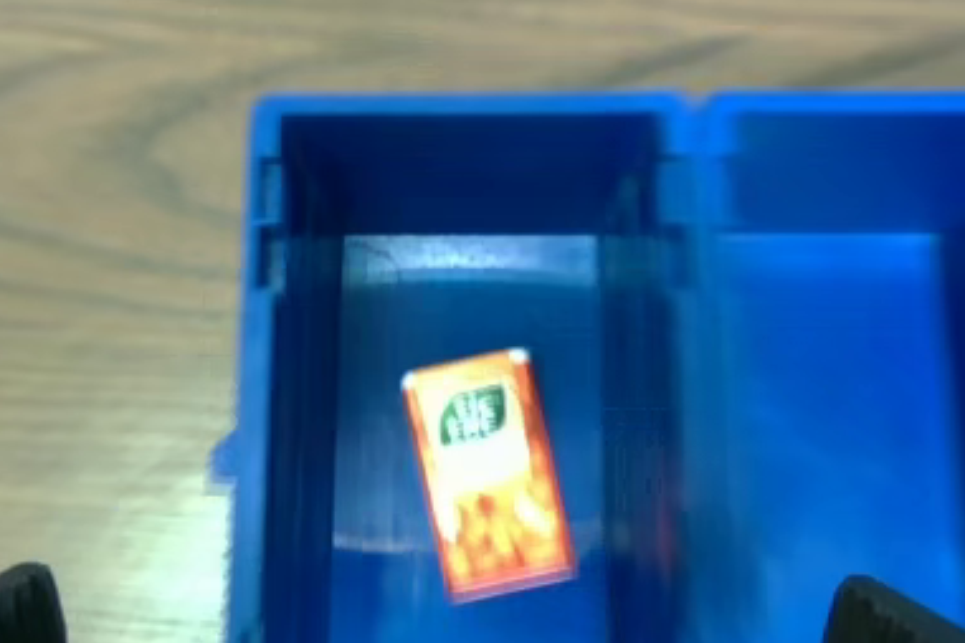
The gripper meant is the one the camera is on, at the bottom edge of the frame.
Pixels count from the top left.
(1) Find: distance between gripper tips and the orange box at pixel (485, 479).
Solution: 12.6 centimeters
